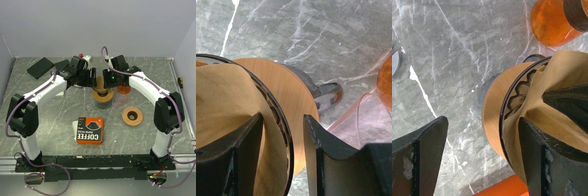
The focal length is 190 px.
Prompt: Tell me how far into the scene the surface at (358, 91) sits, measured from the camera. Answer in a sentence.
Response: The camera is 252 millimeters from the surface at (358, 91).

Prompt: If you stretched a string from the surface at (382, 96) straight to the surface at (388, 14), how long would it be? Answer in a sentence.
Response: I'd say 97 millimeters.

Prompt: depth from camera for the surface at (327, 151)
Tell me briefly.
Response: Roughly 75 millimeters from the viewpoint.

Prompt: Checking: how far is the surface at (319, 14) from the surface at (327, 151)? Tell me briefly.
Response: About 207 millimeters apart.

